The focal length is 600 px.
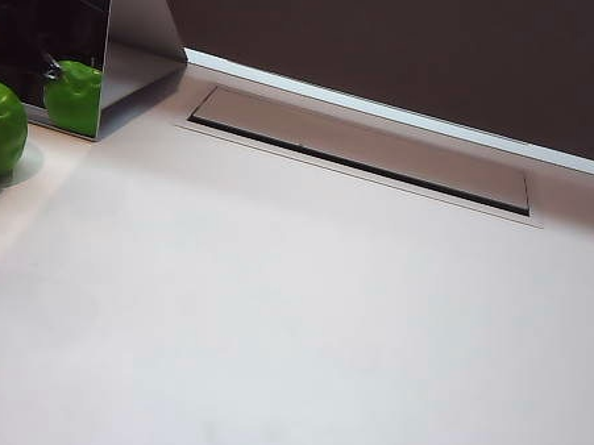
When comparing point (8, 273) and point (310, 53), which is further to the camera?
point (310, 53)

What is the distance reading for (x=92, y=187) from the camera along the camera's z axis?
0.524 m

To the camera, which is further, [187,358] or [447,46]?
[447,46]

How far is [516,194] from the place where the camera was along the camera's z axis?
2.133 feet

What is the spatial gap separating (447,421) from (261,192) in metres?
0.272

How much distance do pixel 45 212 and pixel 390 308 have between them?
28.2 cm

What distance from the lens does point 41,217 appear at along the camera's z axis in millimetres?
481

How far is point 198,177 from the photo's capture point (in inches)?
22.25

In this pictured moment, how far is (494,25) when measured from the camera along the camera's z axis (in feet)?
2.109

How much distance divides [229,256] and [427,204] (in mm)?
223

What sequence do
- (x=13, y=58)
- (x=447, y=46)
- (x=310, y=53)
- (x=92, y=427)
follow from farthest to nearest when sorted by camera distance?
(x=310, y=53)
(x=447, y=46)
(x=13, y=58)
(x=92, y=427)

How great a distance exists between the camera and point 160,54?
2.419ft

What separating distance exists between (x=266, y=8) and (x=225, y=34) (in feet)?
0.204

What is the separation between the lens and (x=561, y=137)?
27.51 inches

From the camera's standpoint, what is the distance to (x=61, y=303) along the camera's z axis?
0.415 m

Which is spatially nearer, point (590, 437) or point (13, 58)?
point (590, 437)

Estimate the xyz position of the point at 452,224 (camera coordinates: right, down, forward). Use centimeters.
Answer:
(15.2, 0.2, 57.9)

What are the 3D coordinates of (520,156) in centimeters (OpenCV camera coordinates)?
(27.4, -8.1, 72.5)

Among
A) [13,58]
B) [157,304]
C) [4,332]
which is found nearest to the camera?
[4,332]

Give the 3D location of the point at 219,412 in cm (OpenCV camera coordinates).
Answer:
(-4.7, 11.7, 36.5)

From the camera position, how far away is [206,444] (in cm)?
34.7

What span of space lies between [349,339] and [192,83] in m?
0.408

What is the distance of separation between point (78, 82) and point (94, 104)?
0.89 inches
